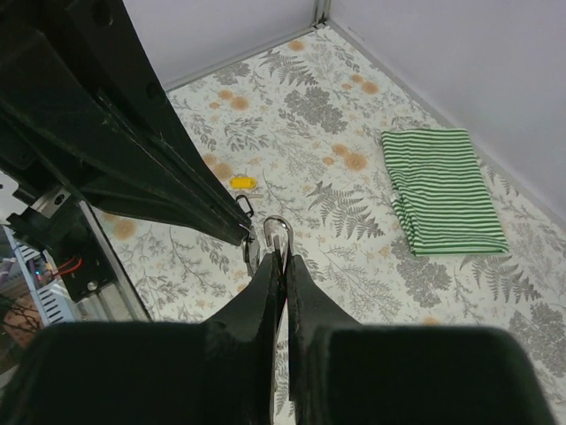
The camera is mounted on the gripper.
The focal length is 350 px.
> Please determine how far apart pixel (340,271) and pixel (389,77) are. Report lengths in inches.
roughly 19.9 inches
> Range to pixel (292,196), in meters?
Looks like 0.650 meters.
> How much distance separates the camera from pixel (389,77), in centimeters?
Depth: 82.0 centimeters.
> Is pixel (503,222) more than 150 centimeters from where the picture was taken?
Nope.
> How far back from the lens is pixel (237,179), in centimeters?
The depth is 65.2 centimeters.
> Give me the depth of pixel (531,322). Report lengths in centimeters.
Roughly 57.0 centimeters.
